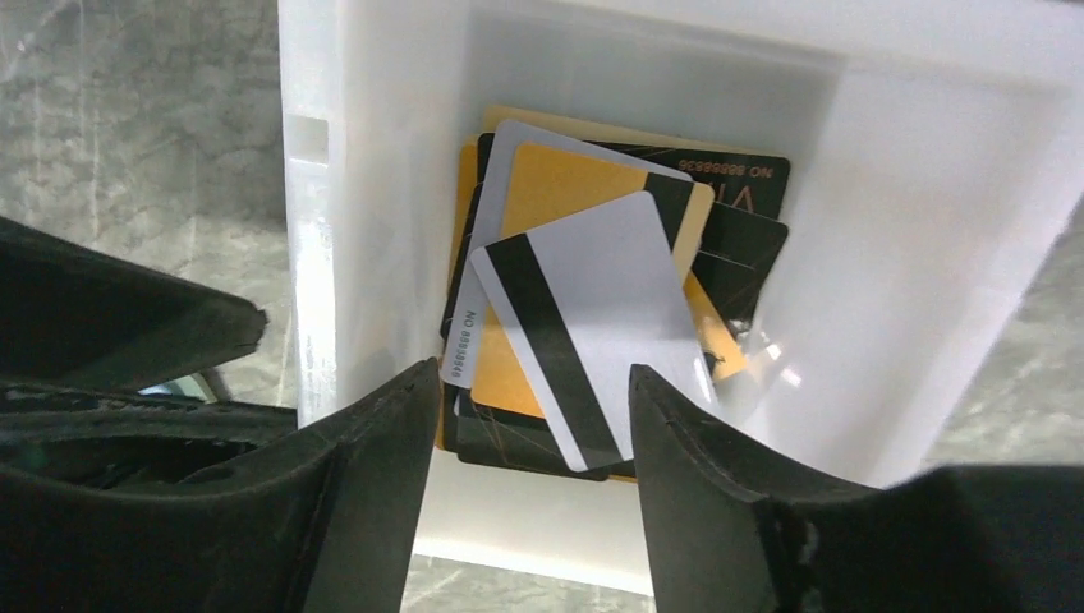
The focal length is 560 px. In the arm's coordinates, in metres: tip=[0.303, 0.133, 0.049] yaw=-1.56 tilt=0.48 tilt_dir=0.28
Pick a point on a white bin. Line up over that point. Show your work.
White bin: pixel (909, 95)
Going straight down, the gripper lands at: (540, 345)
Gap right in the picture ≈ 0.096 m
Gap up in the picture ≈ 0.069 m
Picture right, in the arm's axes = (cos(yaw), sin(yaw)) = (cos(-1.56), sin(-1.56)) = (0.011, -1.000)
Picture up, in the arm's axes = (-sin(yaw), cos(yaw)) = (1.000, 0.011)
Move = gap right * picture right + gap up * picture up = 0.096 * (0.011, -1.000) + 0.069 * (1.000, 0.011) = (0.070, -0.095) m
Goal = tip + move = (0.303, 0.133) + (0.070, -0.095) = (0.373, 0.038) m
Distance to move = sqrt(0.070^2 + (-0.095)^2) = 0.118 m
Lined up already (within 0.02 m)? 0.118 >= 0.02, so no
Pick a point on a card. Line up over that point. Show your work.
Card: pixel (563, 271)
Going straight down, the gripper lands at: (540, 345)
Gap right in the picture ≈ 0.006 m
Gap up in the picture ≈ 0.023 m
Picture right, in the arm's axes = (cos(yaw), sin(yaw)) = (cos(-1.56), sin(-1.56)) = (0.011, -1.000)
Picture up, in the arm's axes = (-sin(yaw), cos(yaw)) = (1.000, 0.011)
Move = gap right * picture right + gap up * picture up = 0.006 * (0.011, -1.000) + 0.023 * (1.000, 0.011) = (0.023, -0.006) m
Goal = tip + move = (0.303, 0.133) + (0.023, -0.006) = (0.326, 0.127) m
Distance to move = sqrt(0.023^2 + (-0.006)^2) = 0.024 m
Lined up already (within 0.02 m)? 0.024 >= 0.02, so no
